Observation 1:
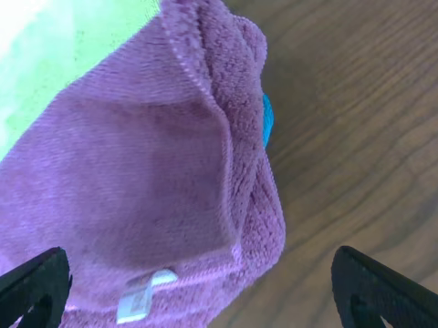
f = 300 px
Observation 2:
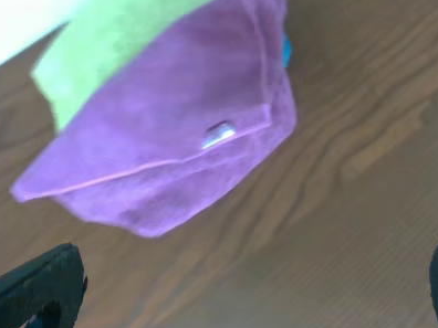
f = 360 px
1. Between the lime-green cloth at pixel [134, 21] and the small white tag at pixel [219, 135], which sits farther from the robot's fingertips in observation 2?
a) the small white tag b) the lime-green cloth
b
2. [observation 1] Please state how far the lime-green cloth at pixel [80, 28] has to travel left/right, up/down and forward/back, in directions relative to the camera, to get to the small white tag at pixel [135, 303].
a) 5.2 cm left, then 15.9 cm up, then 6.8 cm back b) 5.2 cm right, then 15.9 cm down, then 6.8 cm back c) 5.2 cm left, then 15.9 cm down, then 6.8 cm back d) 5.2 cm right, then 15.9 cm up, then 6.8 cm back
b
